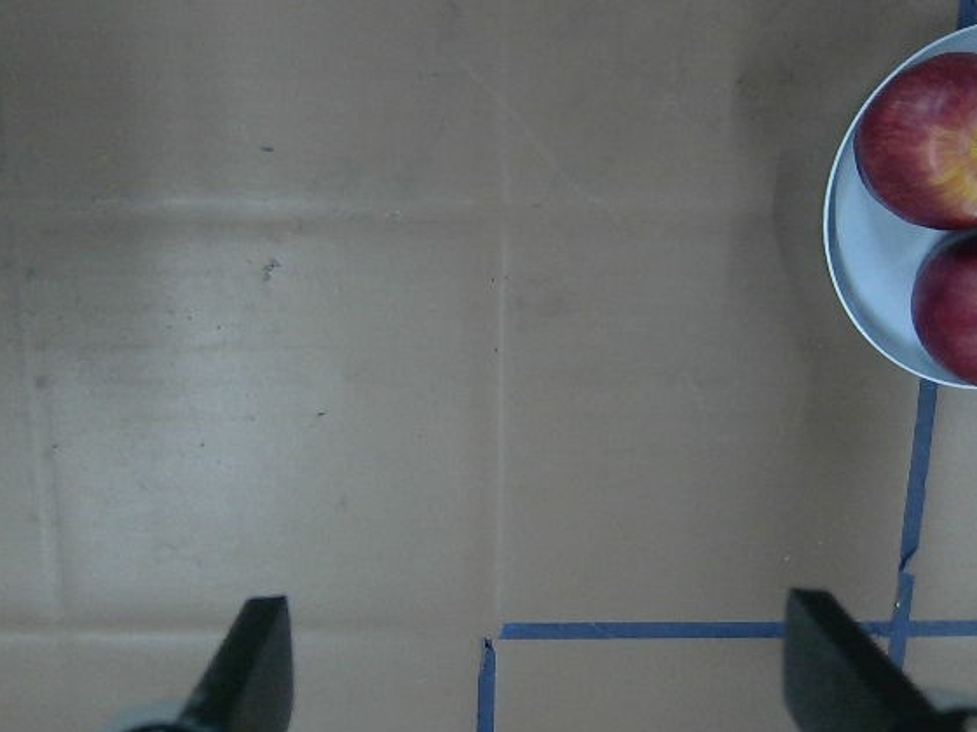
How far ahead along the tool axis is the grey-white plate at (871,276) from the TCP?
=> Around 261 mm.
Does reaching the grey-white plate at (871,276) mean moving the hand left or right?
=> Right.
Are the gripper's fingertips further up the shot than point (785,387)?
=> No.
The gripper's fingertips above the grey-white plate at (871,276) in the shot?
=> No.
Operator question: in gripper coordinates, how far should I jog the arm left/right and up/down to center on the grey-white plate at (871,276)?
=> Right 189 mm, then up 55 mm.
